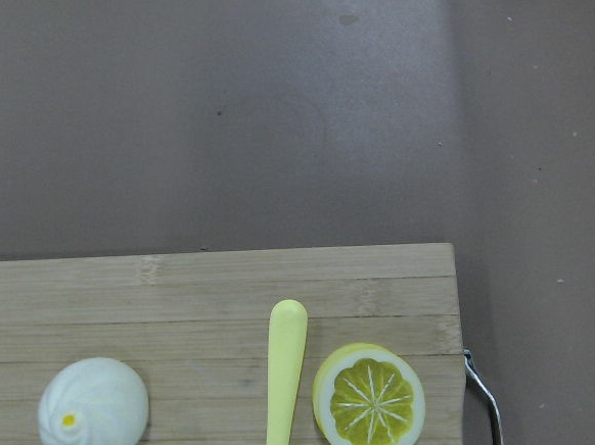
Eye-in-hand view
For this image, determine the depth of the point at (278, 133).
325 millimetres
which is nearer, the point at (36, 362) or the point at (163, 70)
The point at (36, 362)
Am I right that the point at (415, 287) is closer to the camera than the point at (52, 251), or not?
Yes
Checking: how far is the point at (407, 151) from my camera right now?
313 millimetres
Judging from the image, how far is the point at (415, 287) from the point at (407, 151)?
93 millimetres
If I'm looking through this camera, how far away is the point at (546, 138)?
306 millimetres
